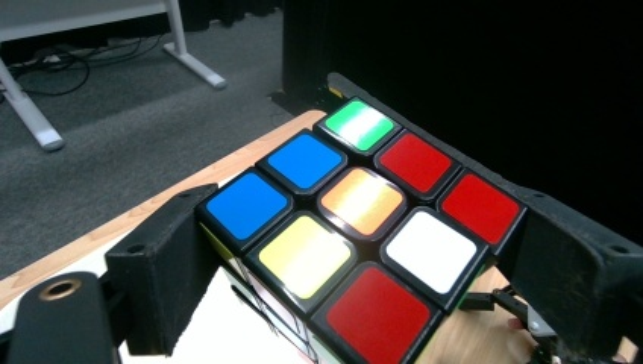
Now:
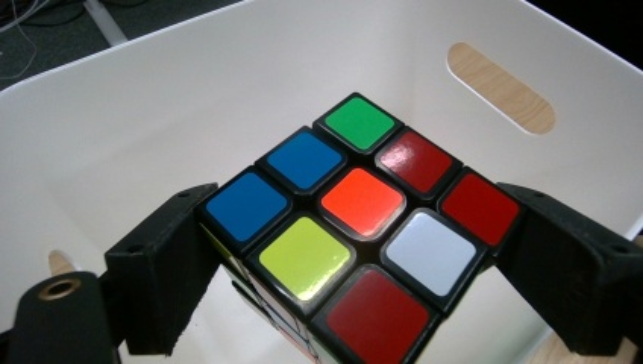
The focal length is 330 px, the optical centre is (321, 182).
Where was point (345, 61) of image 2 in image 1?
hidden
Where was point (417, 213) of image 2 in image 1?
moved
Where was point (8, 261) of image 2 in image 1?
out of view
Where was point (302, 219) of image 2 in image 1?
moved
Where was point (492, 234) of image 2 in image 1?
on the gripper
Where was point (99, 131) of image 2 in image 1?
hidden
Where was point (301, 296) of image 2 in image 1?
moved
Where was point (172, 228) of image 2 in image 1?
on the gripper
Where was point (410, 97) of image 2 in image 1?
hidden
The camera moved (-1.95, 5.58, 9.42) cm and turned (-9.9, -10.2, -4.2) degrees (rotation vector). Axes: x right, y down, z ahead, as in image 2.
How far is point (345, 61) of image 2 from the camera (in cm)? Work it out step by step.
Match in image 1: hidden, so can't triangulate
Depth ≈ 23.8 cm
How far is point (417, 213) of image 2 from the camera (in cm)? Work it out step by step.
Match in image 1: it moved, so can't triangulate
Depth ≈ 7.6 cm
